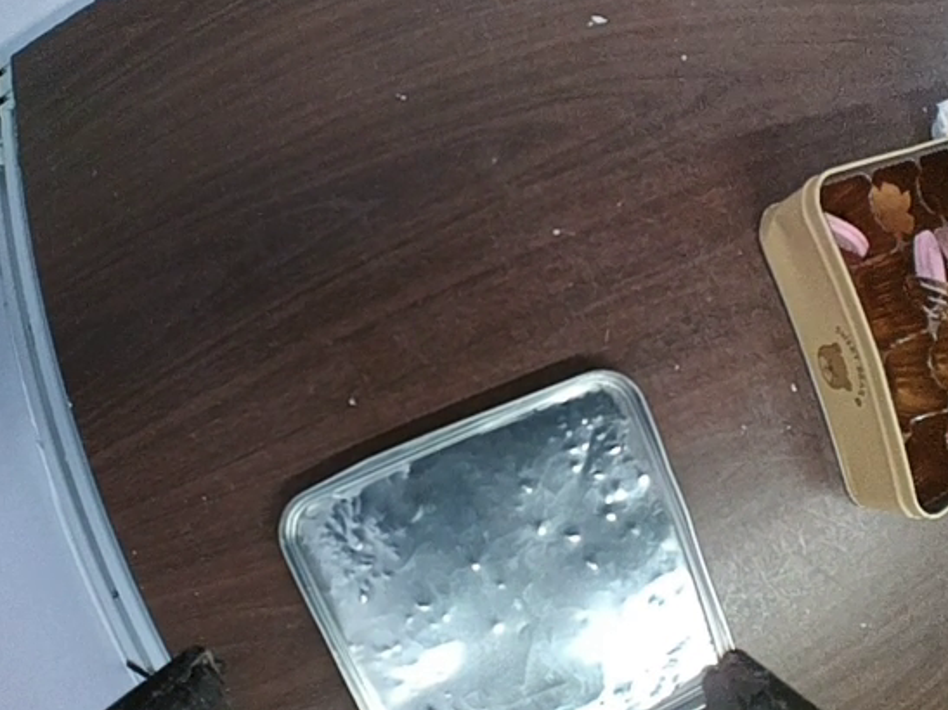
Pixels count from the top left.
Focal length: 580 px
Input: Forward gap along the tool axis between gripper tips and the foil tray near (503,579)?
Output: To be level with the foil tray, the gripper must still advance 0.146 metres.
Input: So is the foil tray left of the fingers, or right of them?
Output: To grasp the foil tray, the jaws have to slide right.
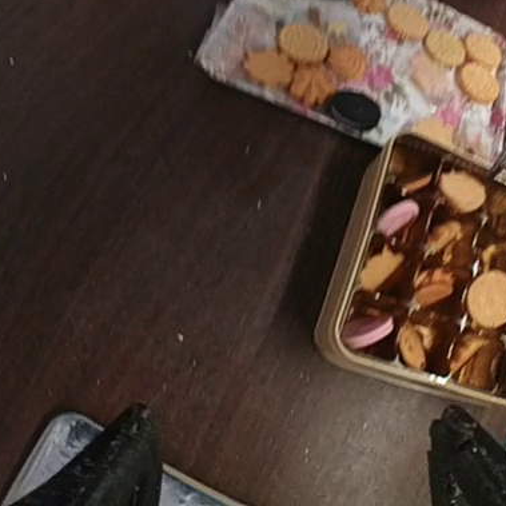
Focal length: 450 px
Input: Forward gap along the tool axis between gripper tips and the flowered tray near (414,91)?
Output: To be level with the flowered tray near (414,91), the gripper must still advance 0.366 metres.
Input: So is the flowered tray near (414,91) left of the fingers, or right of them?
Output: To grasp the flowered tray near (414,91), the jaws have to slide right.
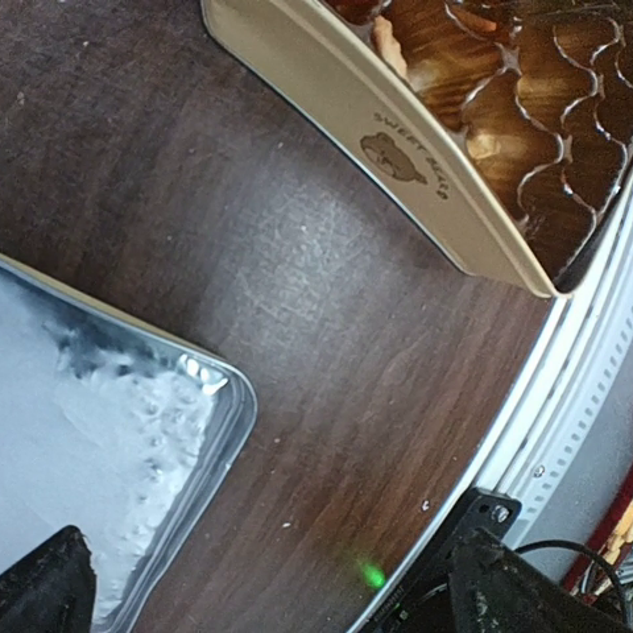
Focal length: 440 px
Input: Forward gap along the tool axis between gripper tips and the silver tray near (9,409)?
Output: To be level with the silver tray, the gripper must still advance 0.057 metres.
Input: So is the silver tray left of the fingers, or right of them?
Output: To grasp the silver tray, the jaws have to slide left.
